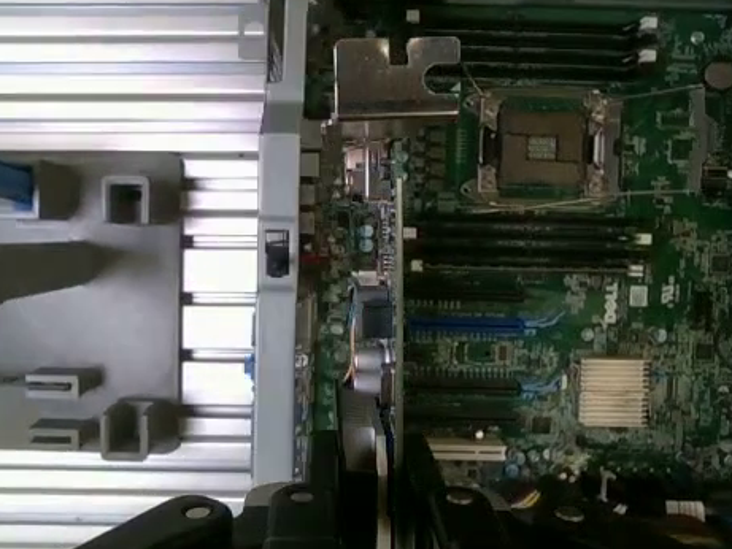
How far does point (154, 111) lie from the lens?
1.363 feet

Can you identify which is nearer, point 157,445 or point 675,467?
point 157,445

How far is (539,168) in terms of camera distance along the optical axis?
1.340ft

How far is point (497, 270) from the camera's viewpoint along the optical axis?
413 mm

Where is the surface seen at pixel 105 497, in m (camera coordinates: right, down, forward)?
(-0.182, 0.156, 0.425)

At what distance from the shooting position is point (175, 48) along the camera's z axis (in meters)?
0.413

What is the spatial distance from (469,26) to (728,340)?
0.265 m

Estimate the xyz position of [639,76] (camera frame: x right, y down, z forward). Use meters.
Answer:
(0.174, -0.126, 0.407)

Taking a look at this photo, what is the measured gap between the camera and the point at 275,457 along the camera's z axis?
0.261 meters

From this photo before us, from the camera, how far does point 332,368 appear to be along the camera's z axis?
413 mm

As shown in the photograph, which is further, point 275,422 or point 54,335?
point 54,335

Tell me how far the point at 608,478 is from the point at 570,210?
6.97 inches

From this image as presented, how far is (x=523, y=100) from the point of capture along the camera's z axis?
0.407 meters

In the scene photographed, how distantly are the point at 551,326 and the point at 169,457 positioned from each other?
274mm

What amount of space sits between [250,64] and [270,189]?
0.199m

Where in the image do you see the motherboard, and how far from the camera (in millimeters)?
[575,270], 412 millimeters

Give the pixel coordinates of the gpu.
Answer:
(372, 349)

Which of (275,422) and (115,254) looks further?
(115,254)

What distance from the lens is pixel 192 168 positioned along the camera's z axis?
1.375ft
